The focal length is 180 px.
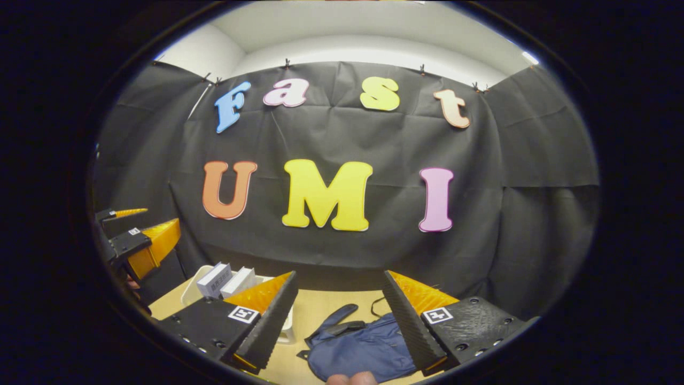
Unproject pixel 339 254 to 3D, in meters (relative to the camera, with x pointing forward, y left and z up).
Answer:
(0.686, -0.007, -0.208)

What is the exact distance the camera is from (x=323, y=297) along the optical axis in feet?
2.290

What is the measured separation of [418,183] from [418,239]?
265 millimetres

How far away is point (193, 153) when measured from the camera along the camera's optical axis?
0.621 m

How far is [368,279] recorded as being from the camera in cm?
70.3

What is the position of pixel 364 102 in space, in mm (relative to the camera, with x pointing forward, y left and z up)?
(644, -119, 531)

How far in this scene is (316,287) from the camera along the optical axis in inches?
28.19

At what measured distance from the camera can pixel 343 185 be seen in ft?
2.224

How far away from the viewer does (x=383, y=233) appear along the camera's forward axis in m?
0.674

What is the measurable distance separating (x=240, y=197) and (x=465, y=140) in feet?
3.585

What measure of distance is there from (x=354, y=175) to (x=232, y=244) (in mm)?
631

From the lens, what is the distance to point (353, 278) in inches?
27.45

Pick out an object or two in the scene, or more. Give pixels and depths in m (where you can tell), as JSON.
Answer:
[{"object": "light wooden bench", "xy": [313, 305], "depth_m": 0.633}, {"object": "dark blue fabric schoolbag", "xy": [358, 347]}]

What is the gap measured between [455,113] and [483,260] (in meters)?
0.862

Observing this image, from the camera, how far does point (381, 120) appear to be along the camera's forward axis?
653 millimetres
